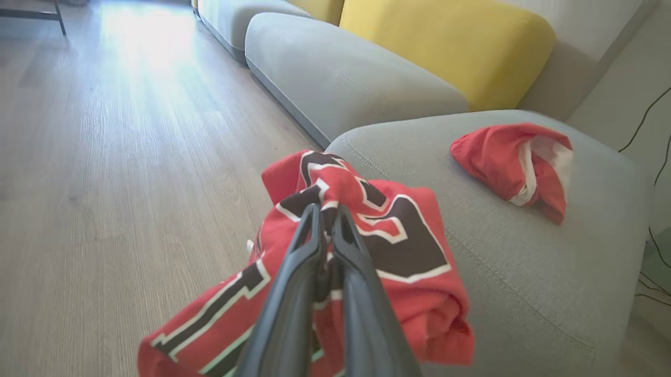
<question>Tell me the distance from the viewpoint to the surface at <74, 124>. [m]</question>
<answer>It's 0.854 metres away.</answer>
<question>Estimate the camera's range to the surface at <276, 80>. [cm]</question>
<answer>Looks like 118.7 centimetres.</answer>
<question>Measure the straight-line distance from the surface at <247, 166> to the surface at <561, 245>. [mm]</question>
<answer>Just about 824 millimetres.</answer>
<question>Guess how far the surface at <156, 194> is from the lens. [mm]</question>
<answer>707 millimetres or so.</answer>
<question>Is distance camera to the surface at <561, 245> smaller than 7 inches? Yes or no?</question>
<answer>No</answer>
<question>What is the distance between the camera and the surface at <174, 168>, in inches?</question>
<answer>I'd say 31.5 inches.</answer>
